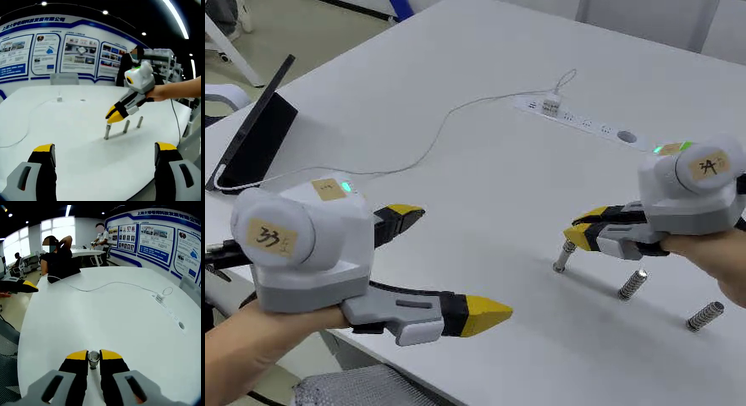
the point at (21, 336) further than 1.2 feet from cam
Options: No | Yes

No

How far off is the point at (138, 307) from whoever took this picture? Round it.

1 foot

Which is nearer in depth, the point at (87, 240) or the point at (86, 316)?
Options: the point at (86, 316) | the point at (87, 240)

the point at (86, 316)

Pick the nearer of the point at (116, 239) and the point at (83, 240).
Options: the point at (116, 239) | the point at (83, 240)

the point at (116, 239)

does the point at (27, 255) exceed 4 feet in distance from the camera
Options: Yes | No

Yes

